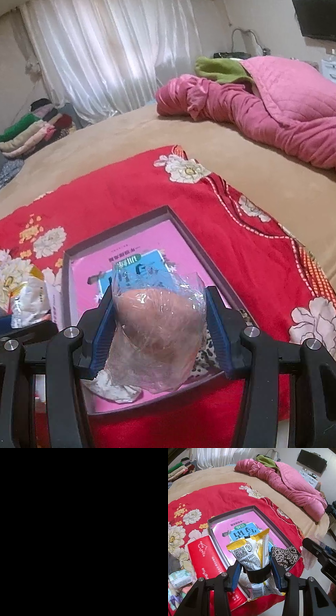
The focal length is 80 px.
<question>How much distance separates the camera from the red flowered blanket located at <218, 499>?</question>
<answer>40 centimeters</answer>
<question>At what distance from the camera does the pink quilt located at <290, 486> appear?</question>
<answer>55 centimeters</answer>
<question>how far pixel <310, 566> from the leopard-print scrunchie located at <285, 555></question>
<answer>13 centimeters</answer>
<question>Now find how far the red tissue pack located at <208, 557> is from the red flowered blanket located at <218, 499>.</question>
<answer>36 centimeters</answer>
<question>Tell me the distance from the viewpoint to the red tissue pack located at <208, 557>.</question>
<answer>15 centimeters</answer>
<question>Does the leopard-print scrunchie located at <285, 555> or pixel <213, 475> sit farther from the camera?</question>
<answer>Pixel <213, 475></answer>
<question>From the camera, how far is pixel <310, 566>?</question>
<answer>12 centimeters</answer>
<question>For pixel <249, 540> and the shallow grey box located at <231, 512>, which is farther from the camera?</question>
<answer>The shallow grey box located at <231, 512></answer>
